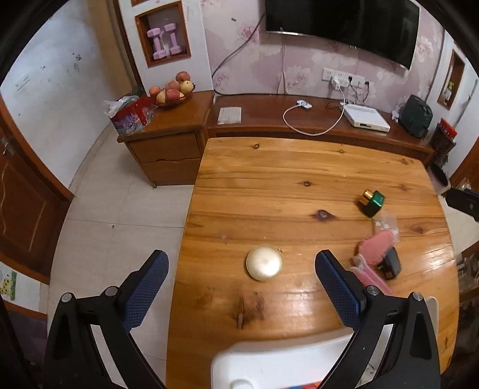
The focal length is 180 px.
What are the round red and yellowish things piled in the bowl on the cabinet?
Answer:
They are pieces of fruit that look like apples.
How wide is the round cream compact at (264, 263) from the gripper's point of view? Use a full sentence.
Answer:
The round cream compact at (264, 263) is roughly 0.052 m across.
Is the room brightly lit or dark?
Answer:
Brightly lit
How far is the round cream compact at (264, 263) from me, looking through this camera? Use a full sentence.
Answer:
As far as I can tell, the round cream compact at (264, 263) is 0.244 m from the camera.
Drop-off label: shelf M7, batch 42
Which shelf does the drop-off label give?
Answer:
Shelf M7
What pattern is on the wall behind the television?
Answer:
A floral pattern
